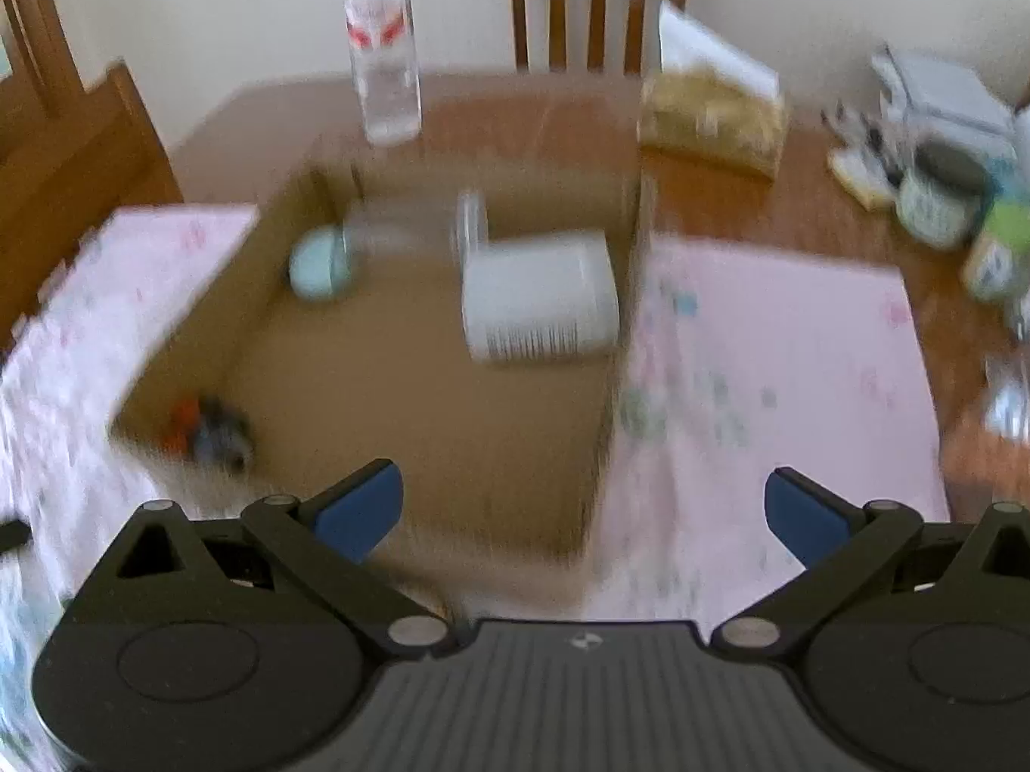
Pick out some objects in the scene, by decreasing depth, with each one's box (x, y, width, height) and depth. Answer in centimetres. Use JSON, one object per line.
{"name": "gold tissue box", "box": [638, 70, 152, 109], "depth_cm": 45.7}
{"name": "white paper stack", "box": [659, 1, 121, 100], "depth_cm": 43.3}
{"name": "jar with dark lid", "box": [896, 141, 95, 109], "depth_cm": 38.0}
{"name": "light green round object", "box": [290, 226, 62, 75], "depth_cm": 34.1}
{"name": "cardboard box", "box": [111, 161, 542, 426], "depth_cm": 27.7}
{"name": "orange and black object", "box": [161, 395, 92, 78], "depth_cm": 25.4}

